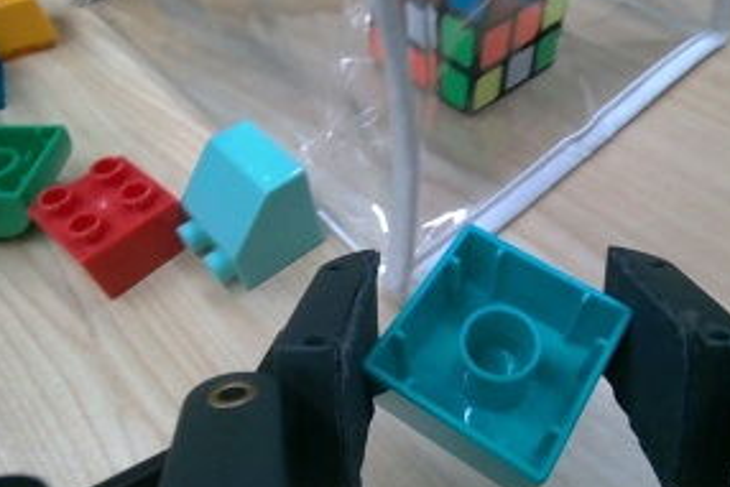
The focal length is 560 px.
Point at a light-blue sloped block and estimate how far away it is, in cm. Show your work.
Pixel: (251, 202)
Endpoints: (204, 146), (285, 267)
Size in pixels = √((285 − 204)² + (267 − 146)²) = 146 px
True size ≈ 4.2 cm
Depth = focal length × true size ÷ size in pixels = 560 × 4.2 ÷ 146 = 16.1 cm
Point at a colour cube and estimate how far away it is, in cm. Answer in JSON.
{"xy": [476, 16], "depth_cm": 18.6}
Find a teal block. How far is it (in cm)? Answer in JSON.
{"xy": [496, 355], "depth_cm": 9.2}
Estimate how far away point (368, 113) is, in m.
0.220
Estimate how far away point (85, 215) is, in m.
0.157
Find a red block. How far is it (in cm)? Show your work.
Pixel: (108, 220)
Endpoints: (78, 181), (159, 265)
Size in pixels = √((159 − 78)² + (265 − 181)²) = 117 px
True size ≈ 3.5 cm
Depth = focal length × true size ÷ size in pixels = 560 × 3.5 ÷ 117 = 16.8 cm
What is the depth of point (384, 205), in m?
0.190
